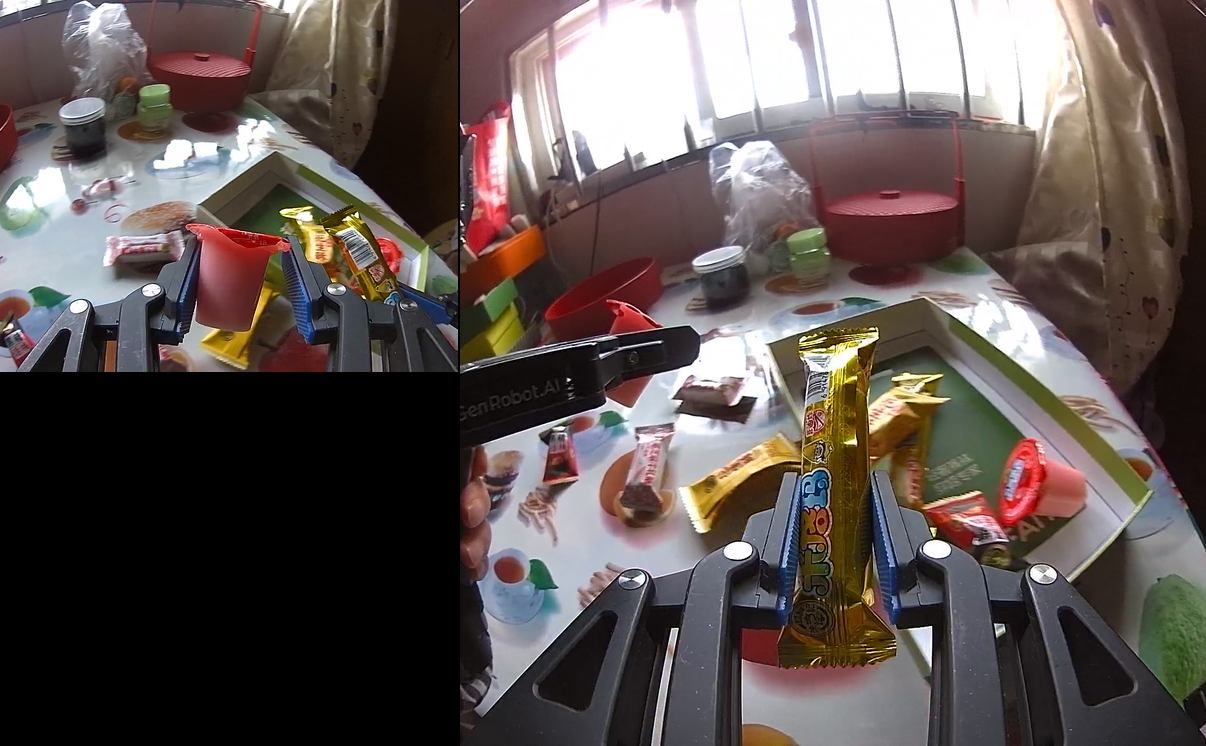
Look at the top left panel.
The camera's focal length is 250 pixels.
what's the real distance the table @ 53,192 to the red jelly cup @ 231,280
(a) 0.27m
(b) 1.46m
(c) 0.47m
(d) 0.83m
a
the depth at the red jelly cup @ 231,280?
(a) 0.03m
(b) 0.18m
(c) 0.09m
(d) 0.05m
c
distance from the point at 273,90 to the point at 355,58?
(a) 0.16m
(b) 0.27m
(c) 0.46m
b
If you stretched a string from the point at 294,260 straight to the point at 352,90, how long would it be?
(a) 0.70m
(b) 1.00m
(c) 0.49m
a
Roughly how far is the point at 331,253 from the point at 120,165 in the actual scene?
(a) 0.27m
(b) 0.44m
a
